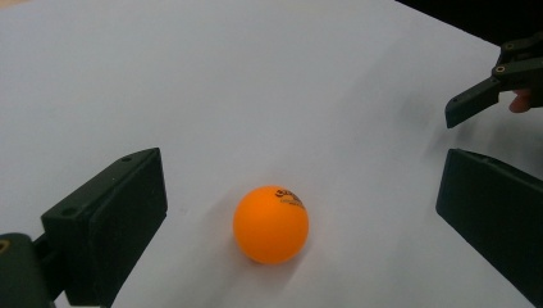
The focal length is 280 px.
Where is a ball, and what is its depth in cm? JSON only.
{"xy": [272, 225], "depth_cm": 13.4}
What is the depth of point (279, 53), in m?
0.271
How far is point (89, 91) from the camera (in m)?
0.206
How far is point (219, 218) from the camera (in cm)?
16.6
